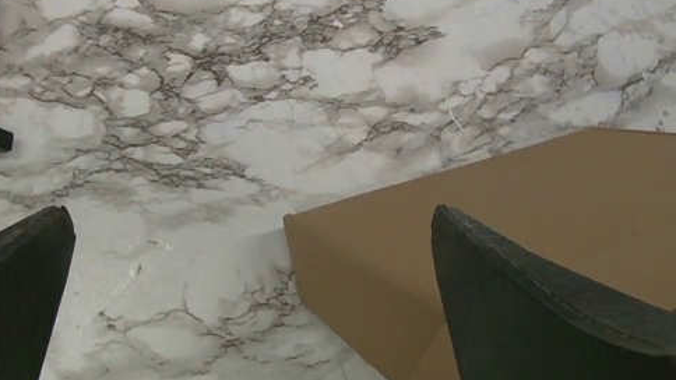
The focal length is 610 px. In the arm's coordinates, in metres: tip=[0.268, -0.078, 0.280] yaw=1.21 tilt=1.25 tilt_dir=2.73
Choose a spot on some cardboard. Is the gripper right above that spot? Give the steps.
Cardboard: at (620, 201)
Where the gripper would land: (192, 318)
Offset right in the picture ~ 0.199 m
Offset up in the picture ~ 0.044 m
Picture right, in the arm's axes = (cos(yaw), sin(yaw)) = (cos(1.21), sin(1.21)) = (0.353, 0.936)
Picture up, in the arm's axes = (-sin(yaw), cos(yaw)) = (-0.936, 0.353)
Move = offset right * picture right + offset up * picture up = 0.199 * (0.353, 0.936) + 0.044 * (-0.936, 0.353) = (0.029, 0.202) m
Goal = tip + move = (0.268, -0.078) + (0.029, 0.202) = (0.297, 0.124) m
Length of the move = sqrt(0.029**2 + 0.202**2) = 0.204 m
Lined up (within 0.02 m)? 0.204 >= 0.02, so no
